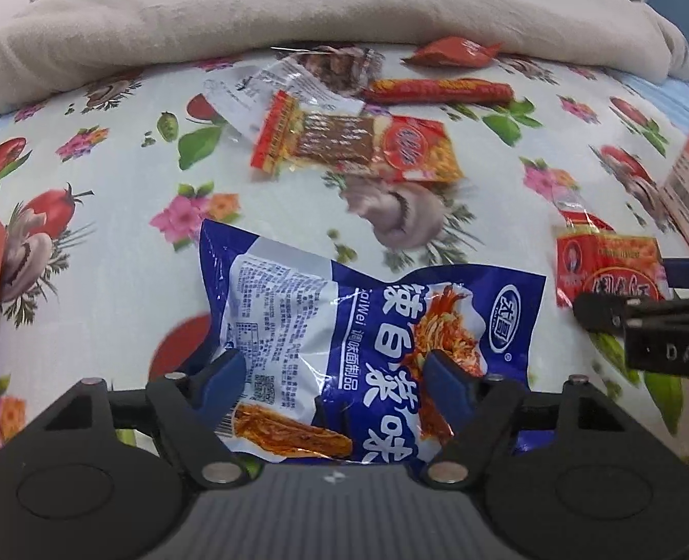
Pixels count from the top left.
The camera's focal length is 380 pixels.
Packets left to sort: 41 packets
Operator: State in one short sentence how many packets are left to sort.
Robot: There are 41 packets left to sort.
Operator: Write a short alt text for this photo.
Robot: A black gripper reaches toward a blue and white food bag, with several smaller snack packets lying nearby.
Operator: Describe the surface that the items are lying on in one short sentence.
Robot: They are lying on a white covering printed with flowers, leaves, mushrooms and red vegetables.
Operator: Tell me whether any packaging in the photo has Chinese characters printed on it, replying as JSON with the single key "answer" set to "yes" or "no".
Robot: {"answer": "yes"}
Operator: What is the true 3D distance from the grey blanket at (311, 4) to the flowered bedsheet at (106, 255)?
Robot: distance from the grey blanket at (311, 4) to the flowered bedsheet at (106, 255) is roughly 33.0 cm
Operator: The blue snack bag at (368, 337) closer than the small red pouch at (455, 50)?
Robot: Yes.
